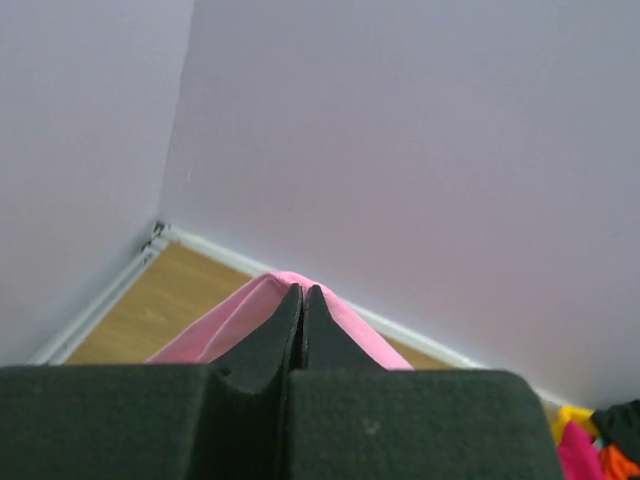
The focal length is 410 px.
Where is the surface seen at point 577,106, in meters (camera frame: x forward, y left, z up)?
(0.499, -0.316, 0.163)

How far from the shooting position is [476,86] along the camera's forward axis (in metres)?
0.51

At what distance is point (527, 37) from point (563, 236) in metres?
0.29

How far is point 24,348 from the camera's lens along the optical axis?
0.49m

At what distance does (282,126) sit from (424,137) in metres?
0.20

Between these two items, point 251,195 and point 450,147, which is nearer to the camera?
point 450,147

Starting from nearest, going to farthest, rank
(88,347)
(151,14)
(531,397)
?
(531,397)
(151,14)
(88,347)

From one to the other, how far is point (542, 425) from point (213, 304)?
629 millimetres

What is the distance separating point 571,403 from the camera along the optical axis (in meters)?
0.77

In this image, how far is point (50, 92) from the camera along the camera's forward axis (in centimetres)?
35.2

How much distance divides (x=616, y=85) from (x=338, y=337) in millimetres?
555

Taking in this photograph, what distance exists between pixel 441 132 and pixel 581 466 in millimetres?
522

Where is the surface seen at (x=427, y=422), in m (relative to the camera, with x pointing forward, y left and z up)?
(0.031, -0.008, -0.014)

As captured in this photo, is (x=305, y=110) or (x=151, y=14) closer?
(x=151, y=14)

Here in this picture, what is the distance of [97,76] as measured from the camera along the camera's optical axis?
0.41 metres

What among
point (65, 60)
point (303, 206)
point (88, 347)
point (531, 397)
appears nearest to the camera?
point (531, 397)

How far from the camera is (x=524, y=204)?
1.913 ft

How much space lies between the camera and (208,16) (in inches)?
20.92

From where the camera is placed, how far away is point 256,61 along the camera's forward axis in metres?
0.55

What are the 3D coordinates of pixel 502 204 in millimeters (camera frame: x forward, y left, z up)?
(590, -263, 51)

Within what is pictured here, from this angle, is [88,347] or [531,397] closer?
[531,397]

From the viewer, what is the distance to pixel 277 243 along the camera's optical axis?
0.71 m

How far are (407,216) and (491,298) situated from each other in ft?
0.68
